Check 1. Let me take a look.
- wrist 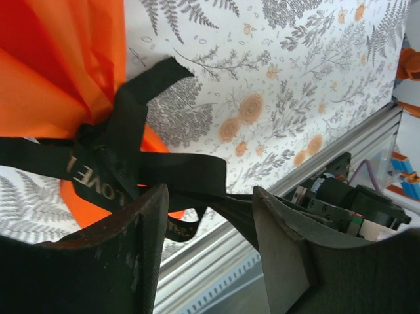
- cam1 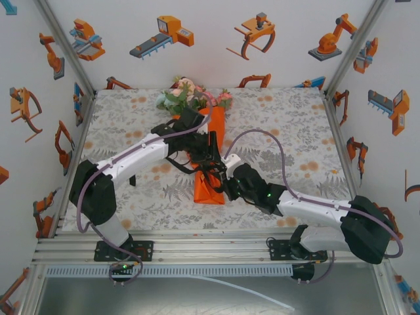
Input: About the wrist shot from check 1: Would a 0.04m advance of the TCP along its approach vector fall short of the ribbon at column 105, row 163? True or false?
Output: false
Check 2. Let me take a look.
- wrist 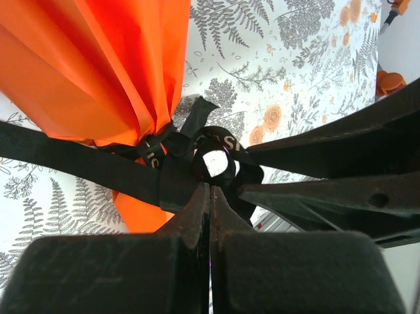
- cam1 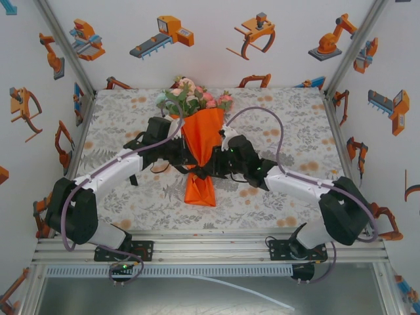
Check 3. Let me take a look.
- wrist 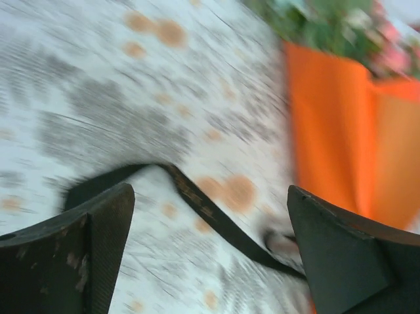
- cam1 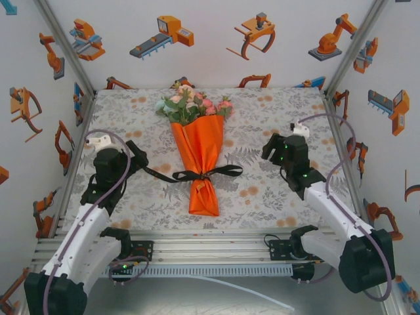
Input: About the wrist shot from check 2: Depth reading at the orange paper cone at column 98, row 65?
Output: about 0.139m
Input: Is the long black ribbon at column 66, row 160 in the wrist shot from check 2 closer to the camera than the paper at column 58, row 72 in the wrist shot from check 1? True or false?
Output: false
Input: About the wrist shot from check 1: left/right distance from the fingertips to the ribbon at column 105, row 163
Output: left 0.068m
